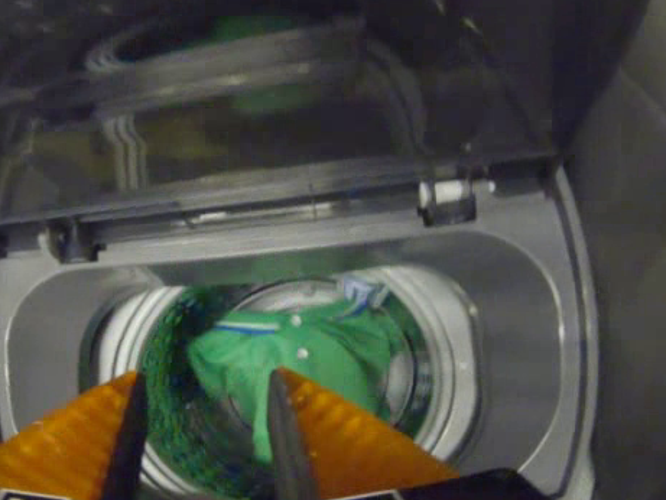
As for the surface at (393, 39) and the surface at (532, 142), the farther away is the surface at (532, 142).
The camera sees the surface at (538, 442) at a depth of 8.5 inches.
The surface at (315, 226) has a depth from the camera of 10.2 inches.
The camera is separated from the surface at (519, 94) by 7.4 inches.
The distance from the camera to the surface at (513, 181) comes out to 10.0 inches.
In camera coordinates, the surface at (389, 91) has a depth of 7.0 inches.
